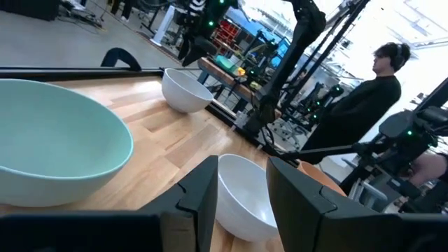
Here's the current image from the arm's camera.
<question>Hey, is the green bowl located at (56, 148) within 10 centimeters of your fingertips right now?</question>
<answer>nope</answer>
